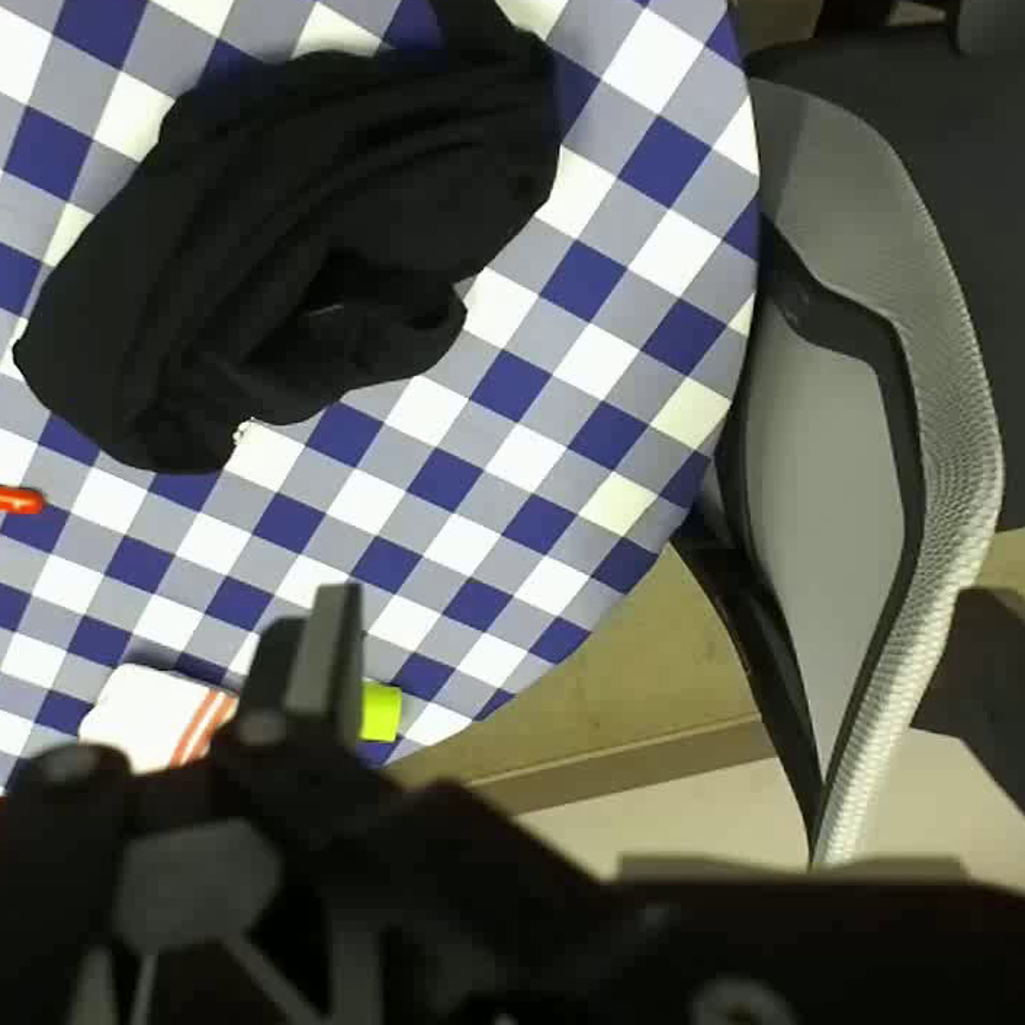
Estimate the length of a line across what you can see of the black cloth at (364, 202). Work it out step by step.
Real size ≈ 34.9 cm
Endpoints: (18, 366), (555, 113)
Apparent size = sqrt((555 - 18)^2 + (366 - 113)^2) = 594 px
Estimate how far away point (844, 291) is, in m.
0.601
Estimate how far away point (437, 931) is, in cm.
8.5
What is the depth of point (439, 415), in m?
0.746
